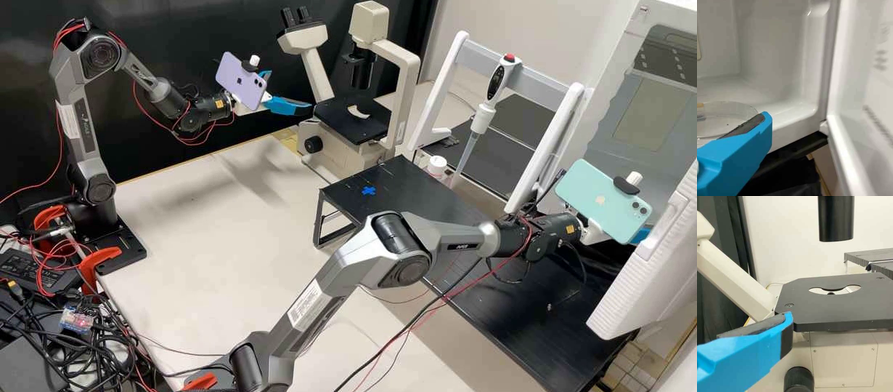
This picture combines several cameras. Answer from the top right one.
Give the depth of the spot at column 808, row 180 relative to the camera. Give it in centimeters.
Maybe 26.0 centimeters.
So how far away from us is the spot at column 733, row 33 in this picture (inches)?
The camera is 15.9 inches from the spot at column 733, row 33.
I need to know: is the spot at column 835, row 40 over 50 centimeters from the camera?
no
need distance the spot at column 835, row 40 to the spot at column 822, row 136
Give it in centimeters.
Best guess: 13.6 centimeters.
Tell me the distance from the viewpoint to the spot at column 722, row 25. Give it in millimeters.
The spot at column 722, row 25 sits about 389 millimeters away.
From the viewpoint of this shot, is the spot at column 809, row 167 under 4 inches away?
no
